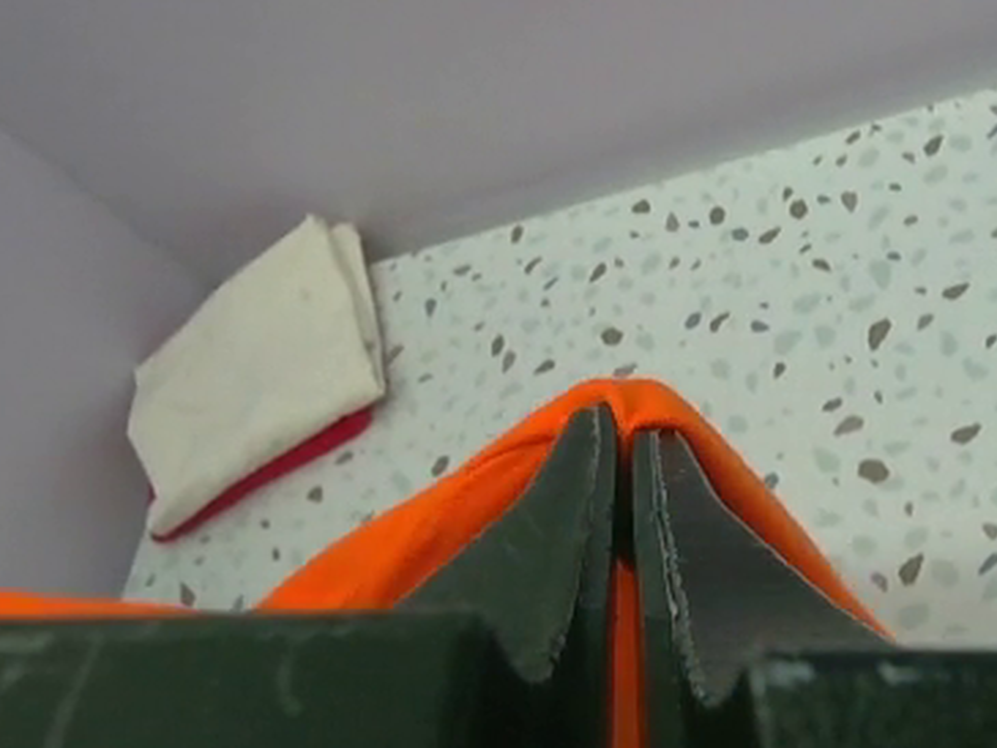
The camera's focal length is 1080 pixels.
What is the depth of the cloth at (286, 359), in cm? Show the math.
Actual span ≈ 25.6 cm
Endpoints: (147, 471), (369, 294)
Span in the image = sqrt((369 - 147)^2 + (471 - 294)^2) = 284 px
Depth = focal length * actual span / span in the image = 1080 * 25.6 / 284 = 97.4 cm
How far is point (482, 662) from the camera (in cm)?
4.0
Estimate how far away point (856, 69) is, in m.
0.840
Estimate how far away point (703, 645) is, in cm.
7.0
